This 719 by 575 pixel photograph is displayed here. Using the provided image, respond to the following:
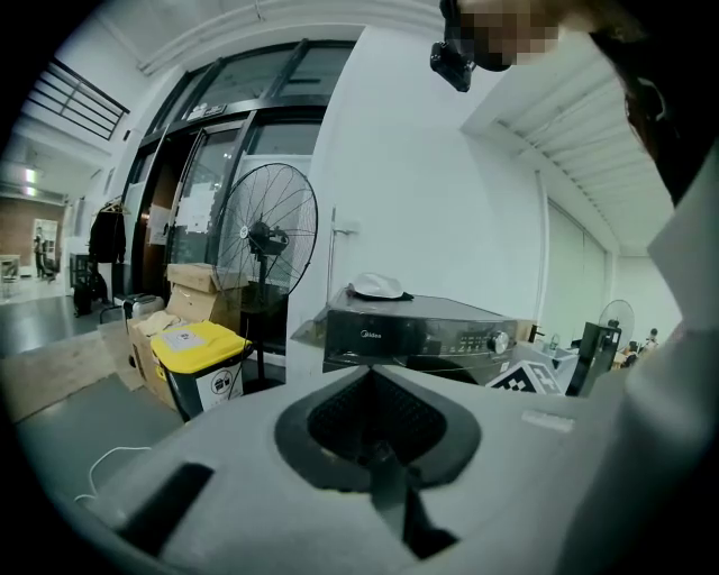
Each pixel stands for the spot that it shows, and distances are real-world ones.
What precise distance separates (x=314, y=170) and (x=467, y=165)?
1.244 metres

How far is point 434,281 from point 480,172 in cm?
107.1

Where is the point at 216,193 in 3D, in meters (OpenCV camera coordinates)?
(-1.468, -0.907, 1.250)

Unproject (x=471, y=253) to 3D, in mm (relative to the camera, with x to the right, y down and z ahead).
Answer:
(832, -242, 1175)

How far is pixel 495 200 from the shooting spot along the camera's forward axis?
3.820 feet

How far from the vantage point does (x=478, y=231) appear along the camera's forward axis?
1.168 metres

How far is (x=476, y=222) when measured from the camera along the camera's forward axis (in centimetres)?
116.2

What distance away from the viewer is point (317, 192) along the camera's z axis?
1055mm

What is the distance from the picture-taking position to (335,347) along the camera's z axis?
15.12 inches

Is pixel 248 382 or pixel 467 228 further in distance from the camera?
pixel 467 228

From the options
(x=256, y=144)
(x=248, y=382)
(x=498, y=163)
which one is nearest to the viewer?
(x=248, y=382)

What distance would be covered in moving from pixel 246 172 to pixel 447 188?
6.107ft

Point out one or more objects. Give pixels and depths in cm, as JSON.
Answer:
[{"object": "machine", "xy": [417, 331], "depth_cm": 38.6}]

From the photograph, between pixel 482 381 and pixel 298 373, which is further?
pixel 298 373

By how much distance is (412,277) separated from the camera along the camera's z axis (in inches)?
45.41

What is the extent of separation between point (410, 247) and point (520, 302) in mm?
1244

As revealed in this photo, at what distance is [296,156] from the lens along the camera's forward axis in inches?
52.78

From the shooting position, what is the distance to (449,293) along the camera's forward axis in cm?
118.5
